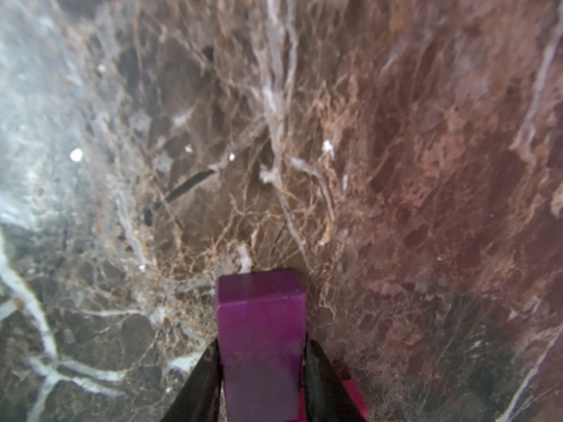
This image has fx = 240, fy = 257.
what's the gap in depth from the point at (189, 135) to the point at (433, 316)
5.0 cm.
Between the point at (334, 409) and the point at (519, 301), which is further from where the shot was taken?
The point at (519, 301).
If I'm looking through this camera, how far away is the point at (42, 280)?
6.8 cm.
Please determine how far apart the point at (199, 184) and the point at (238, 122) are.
2.1 cm.
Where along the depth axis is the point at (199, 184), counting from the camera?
7.0 cm.
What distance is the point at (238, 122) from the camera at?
6.7 cm.
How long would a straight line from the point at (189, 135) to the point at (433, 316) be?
12.7 cm.
